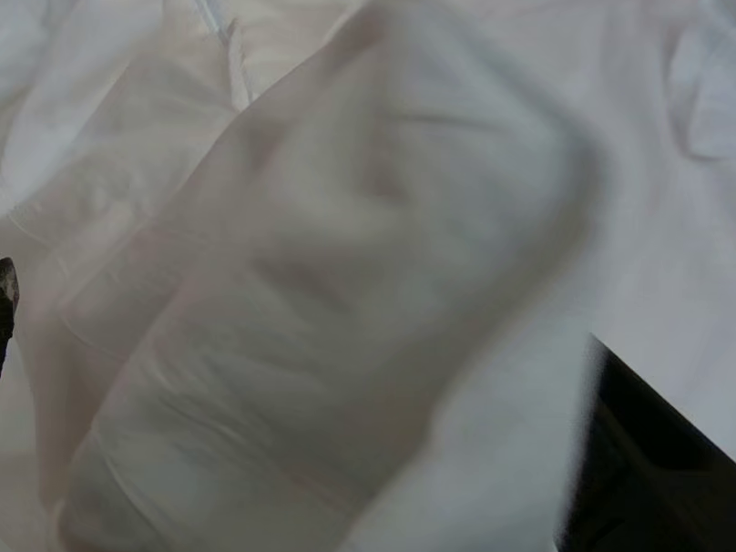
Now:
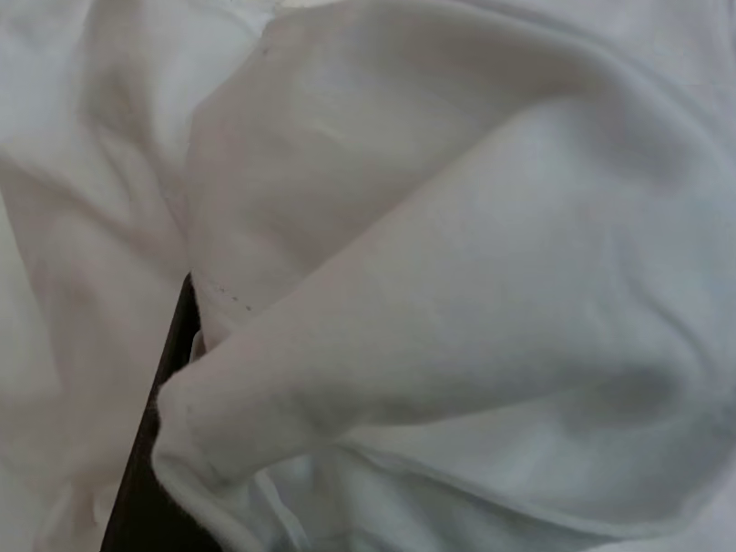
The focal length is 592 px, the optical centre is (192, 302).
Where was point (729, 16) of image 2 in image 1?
[663, 86]
